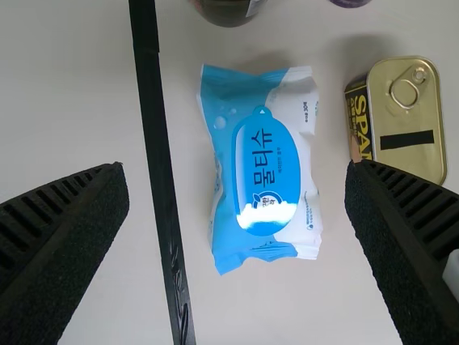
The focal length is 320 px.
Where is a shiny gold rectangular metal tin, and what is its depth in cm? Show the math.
Pixel: (404, 122)
Opposite edges: (348, 127), (441, 119)
Span in pixels = sqrt((441 - 348)^2 + (127 - 119)^2) = 93 px
Physical span: about 6.9 cm
Distance = focal length * physical span / span in pixels = 320 * 6.9 / 93 = 23.7 cm
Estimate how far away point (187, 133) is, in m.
0.261
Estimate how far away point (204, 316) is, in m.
0.265
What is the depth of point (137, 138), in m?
0.256
